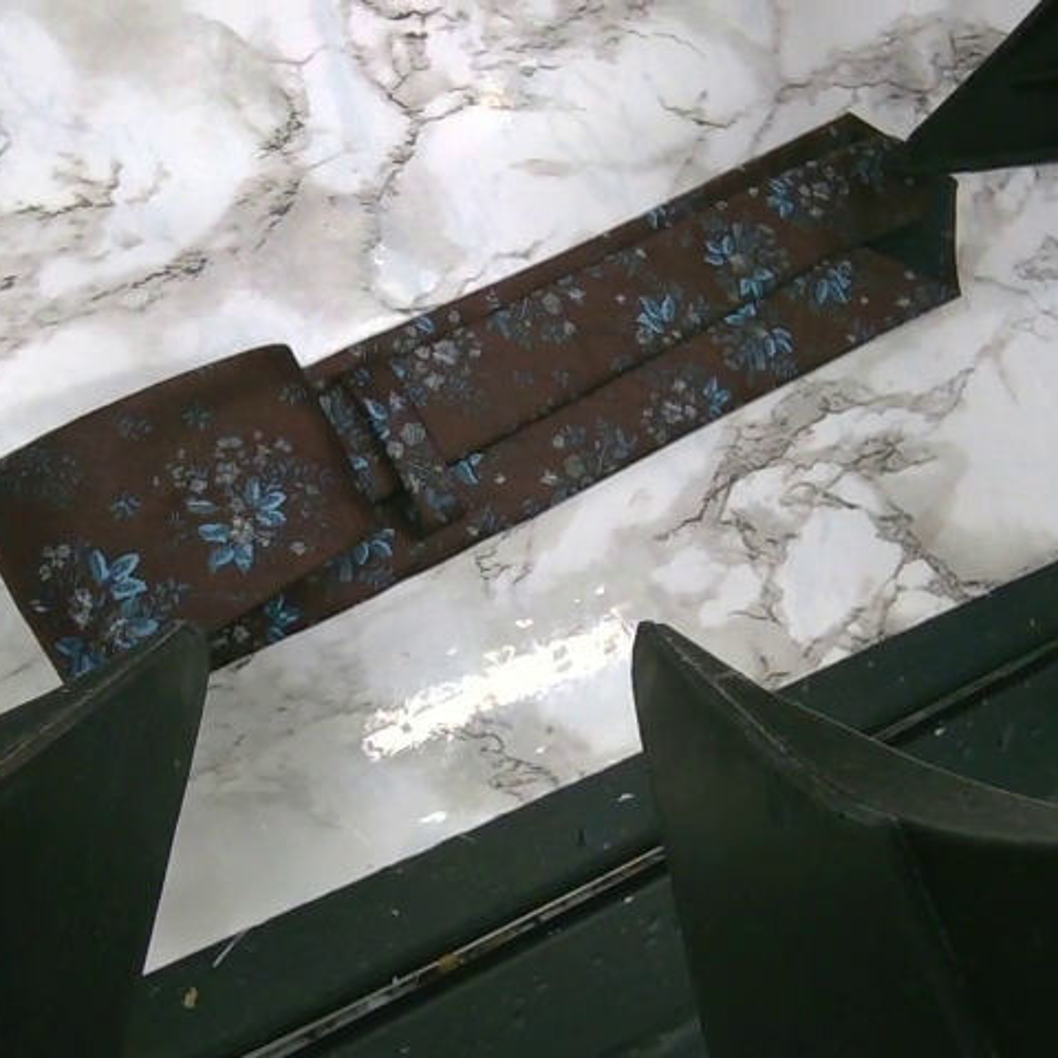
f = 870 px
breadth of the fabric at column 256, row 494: 6 cm.
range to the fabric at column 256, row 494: 18 cm.
